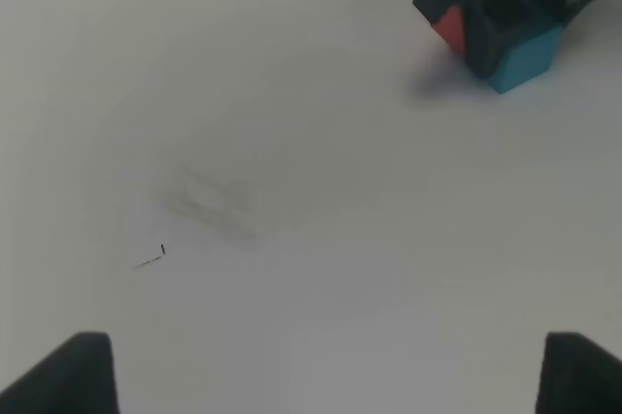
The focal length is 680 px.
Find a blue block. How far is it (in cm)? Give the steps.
Pixel: (529, 57)
Opposite edges: (499, 92), (559, 24)
Span in pixels = sqrt((559 - 499)^2 + (92 - 24)^2) = 91 px
True span: about 4.9 cm
Distance from the camera = focal length * true span / span in pixels = 680 * 4.9 / 91 = 36.6 cm
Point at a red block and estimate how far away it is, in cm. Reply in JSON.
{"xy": [449, 27], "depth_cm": 39.9}
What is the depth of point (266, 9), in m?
0.461
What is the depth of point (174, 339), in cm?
34.0
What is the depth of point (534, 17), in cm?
36.6
